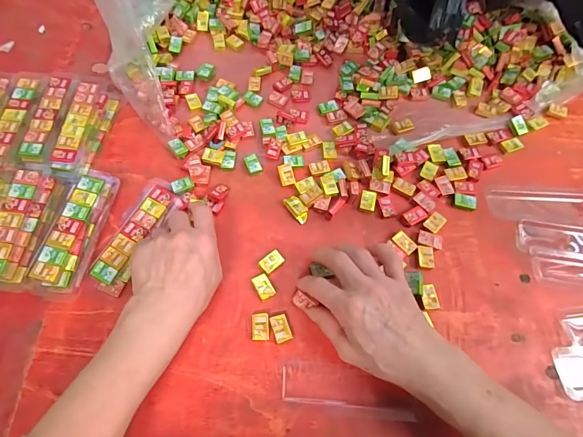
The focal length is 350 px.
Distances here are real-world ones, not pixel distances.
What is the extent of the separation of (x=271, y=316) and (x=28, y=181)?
0.305 metres

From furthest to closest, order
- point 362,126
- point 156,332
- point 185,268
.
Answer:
point 362,126, point 185,268, point 156,332

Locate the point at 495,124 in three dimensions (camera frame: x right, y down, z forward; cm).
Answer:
(26.9, -12.5, 49.6)

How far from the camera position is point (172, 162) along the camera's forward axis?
0.431 metres

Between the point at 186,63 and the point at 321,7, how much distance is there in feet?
0.728

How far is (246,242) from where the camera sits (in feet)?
1.295

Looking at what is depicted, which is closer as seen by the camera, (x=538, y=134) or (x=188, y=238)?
(x=188, y=238)

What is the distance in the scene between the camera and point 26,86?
1.374 ft

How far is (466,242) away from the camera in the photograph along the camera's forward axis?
423 mm

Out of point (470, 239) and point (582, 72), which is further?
point (582, 72)

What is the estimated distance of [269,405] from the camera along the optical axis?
32.9 cm

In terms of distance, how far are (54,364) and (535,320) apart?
1.599 ft

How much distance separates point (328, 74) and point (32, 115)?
0.396 m

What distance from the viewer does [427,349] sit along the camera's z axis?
29.7 centimetres

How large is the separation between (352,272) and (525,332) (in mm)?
206

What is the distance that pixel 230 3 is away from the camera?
0.531m

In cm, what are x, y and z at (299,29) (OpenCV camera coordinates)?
(1.0, -28.1, 52.7)

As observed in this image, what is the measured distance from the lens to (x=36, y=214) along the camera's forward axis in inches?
14.01

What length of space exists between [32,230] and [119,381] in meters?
0.207

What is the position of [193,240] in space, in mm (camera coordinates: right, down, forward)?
(-92, 21, 319)

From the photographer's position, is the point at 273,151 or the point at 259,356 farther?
the point at 273,151

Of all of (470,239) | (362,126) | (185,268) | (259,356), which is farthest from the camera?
(362,126)

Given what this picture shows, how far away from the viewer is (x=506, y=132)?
492 millimetres
